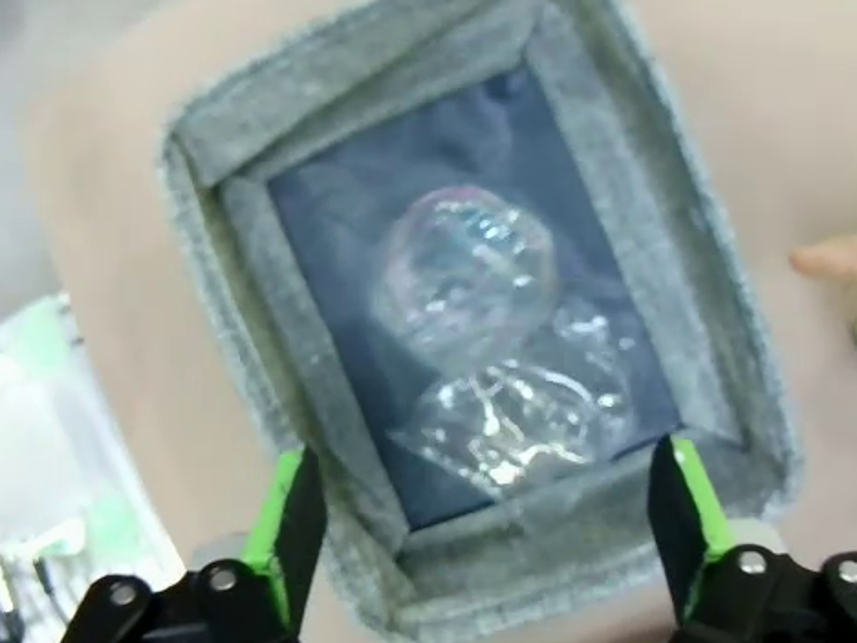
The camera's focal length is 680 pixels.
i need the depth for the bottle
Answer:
14 inches
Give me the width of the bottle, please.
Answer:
4 inches
